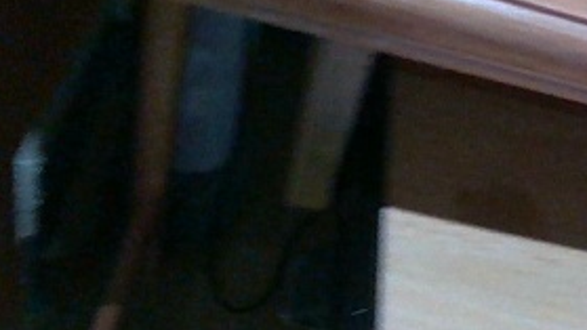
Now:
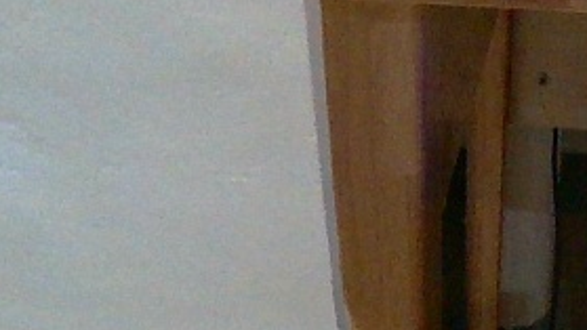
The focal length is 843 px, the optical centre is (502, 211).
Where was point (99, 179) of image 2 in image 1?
out of view
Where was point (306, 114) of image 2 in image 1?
out of view
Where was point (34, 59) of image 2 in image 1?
out of view
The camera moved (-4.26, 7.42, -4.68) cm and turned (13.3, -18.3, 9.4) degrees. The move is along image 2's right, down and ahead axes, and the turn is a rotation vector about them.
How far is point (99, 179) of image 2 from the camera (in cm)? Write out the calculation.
Match in image 1: out of view, so can't triangulate
Depth ≈ 67.2 cm
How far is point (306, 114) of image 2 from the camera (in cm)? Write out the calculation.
Match in image 1: out of view, so can't triangulate
Depth ≈ 62.9 cm
